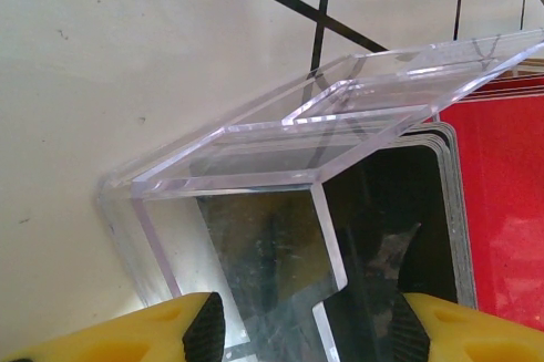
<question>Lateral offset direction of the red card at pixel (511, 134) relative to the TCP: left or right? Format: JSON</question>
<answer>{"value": "right"}</answer>
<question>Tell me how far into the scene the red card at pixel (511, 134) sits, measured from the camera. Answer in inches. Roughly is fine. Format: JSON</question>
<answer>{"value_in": 4}</answer>
